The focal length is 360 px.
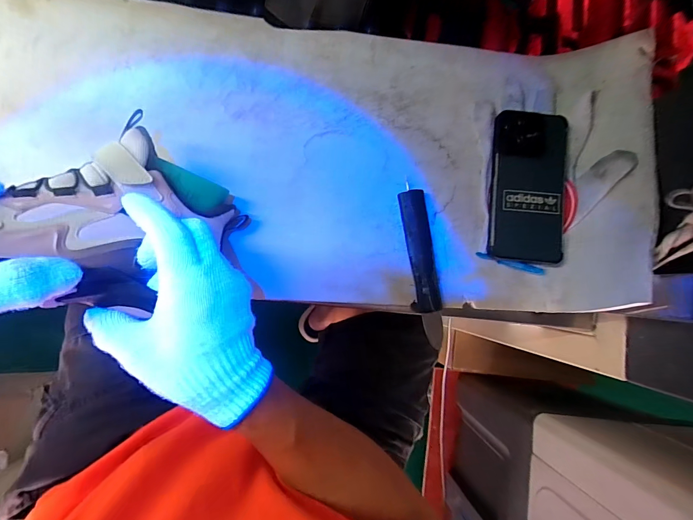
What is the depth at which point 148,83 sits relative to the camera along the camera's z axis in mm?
371

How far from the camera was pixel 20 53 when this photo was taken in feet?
1.185

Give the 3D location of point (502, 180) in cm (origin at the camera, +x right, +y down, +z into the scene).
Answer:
(17.1, -8.7, 39.5)

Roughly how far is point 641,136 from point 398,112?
0.825 ft

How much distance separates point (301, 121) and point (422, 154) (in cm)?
13.7

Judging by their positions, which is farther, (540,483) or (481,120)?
(540,483)

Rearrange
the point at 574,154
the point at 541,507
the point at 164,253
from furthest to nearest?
the point at 541,507
the point at 574,154
the point at 164,253

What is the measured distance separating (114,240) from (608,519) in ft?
2.233

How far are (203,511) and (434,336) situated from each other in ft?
0.840

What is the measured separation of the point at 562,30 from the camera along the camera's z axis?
1.533ft

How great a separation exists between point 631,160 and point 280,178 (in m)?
0.363

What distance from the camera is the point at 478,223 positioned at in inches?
15.84

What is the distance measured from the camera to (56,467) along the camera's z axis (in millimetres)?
412

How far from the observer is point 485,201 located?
399 millimetres

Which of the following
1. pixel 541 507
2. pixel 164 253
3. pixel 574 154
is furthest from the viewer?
pixel 541 507

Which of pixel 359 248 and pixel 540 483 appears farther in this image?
pixel 540 483

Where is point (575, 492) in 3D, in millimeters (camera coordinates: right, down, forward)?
(347, 351, 547)

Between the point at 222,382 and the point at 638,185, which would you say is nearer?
the point at 222,382

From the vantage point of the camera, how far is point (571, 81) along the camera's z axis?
1.332 ft

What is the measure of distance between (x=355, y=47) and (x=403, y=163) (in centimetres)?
13.8

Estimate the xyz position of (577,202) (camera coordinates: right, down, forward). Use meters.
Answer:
(0.253, -0.063, 0.396)

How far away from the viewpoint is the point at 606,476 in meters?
0.502

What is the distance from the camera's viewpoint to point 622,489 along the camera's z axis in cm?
47.5
